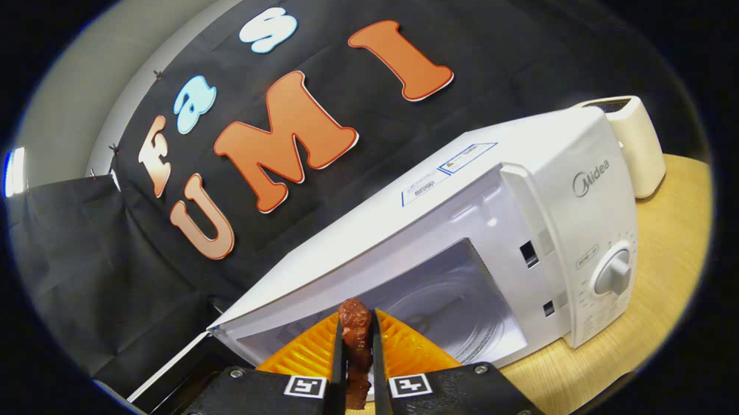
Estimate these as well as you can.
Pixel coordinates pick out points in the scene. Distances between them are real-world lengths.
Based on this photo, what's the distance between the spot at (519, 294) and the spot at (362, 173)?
Approx. 48.0 cm.
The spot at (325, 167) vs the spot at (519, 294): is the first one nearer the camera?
No.
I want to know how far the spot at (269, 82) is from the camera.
Approx. 53.5 cm.
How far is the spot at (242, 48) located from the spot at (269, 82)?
Approx. 22.5 cm.
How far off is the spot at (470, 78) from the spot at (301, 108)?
Approx. 44.9 cm.
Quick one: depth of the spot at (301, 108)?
Approx. 54.6 cm.
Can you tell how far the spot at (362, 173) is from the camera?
Approx. 57.5 cm.
